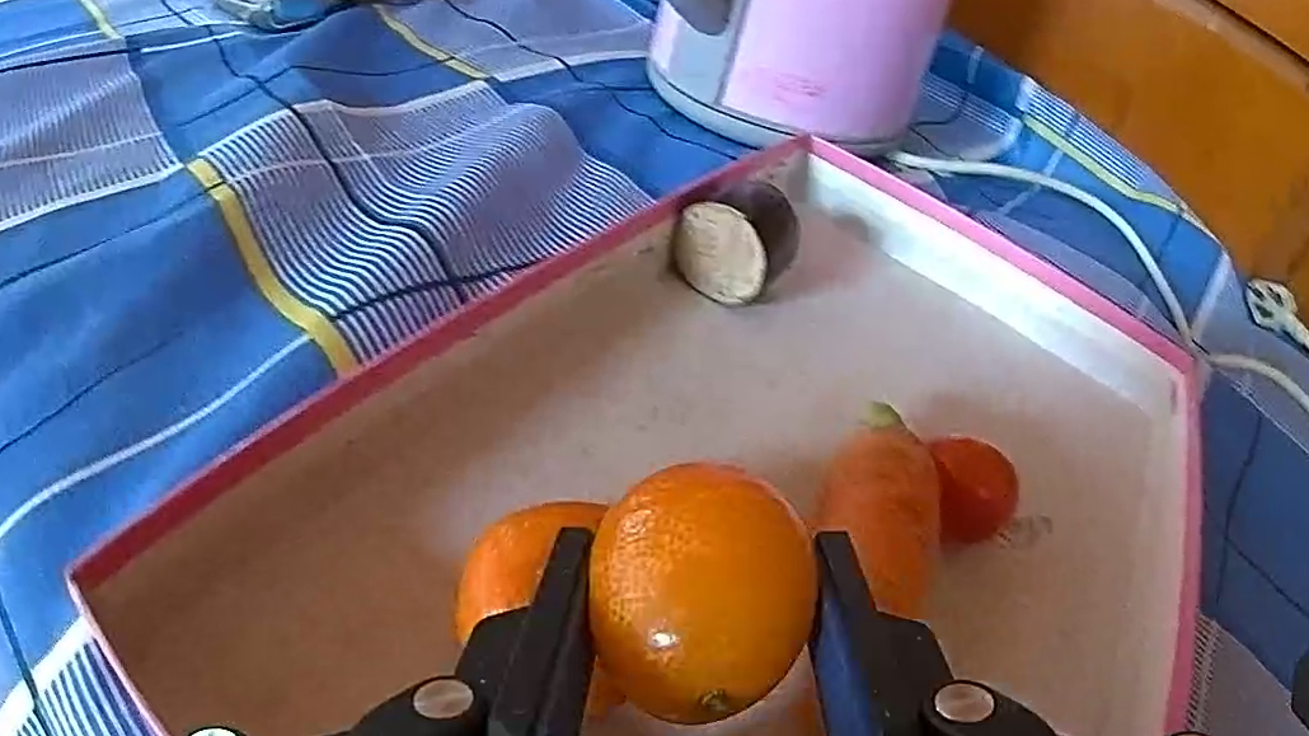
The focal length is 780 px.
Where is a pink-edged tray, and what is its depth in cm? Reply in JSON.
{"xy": [286, 586], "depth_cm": 13.9}
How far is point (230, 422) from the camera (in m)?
0.161
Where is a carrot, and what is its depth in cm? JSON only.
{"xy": [880, 495], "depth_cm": 16.9}
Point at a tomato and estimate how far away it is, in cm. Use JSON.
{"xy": [977, 483], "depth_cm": 18.8}
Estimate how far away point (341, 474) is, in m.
0.155
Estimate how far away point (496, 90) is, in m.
0.348
